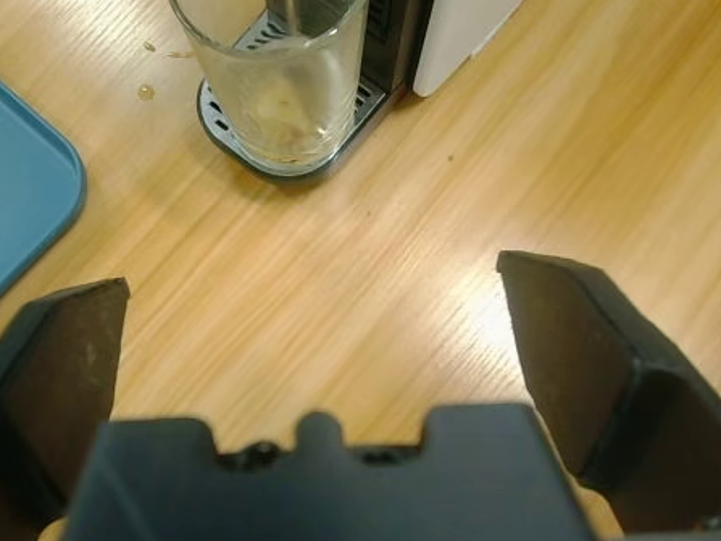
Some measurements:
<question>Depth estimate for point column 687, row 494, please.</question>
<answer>Around 0.073m.</answer>
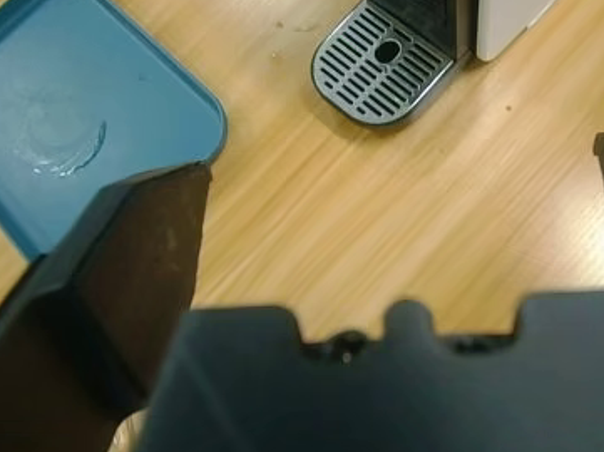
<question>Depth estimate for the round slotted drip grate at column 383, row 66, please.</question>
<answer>Around 0.329m.</answer>
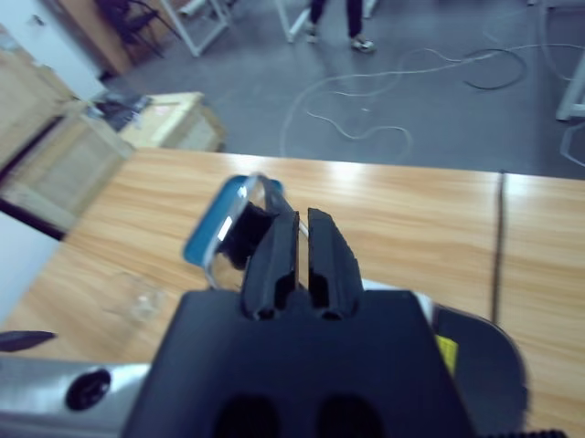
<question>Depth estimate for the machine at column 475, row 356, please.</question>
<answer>Around 0.209m.</answer>
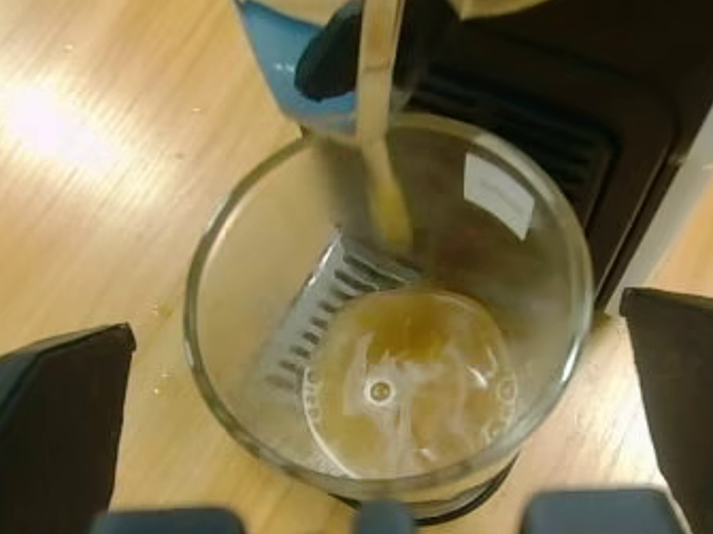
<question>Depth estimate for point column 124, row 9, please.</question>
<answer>Around 0.317m.</answer>
